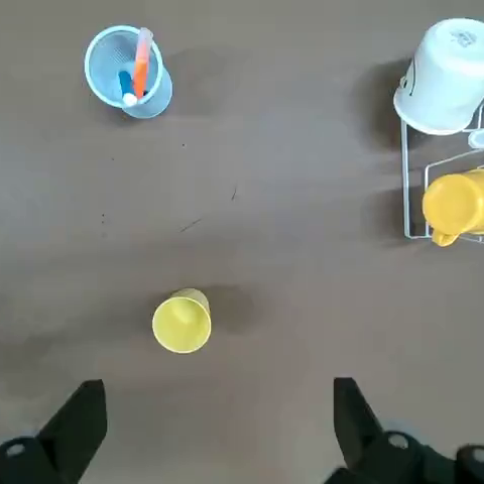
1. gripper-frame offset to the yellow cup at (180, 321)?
Left 3.3 inches; down 4.1 inches; forward 15.8 inches
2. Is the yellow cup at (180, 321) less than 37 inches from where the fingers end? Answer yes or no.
Yes
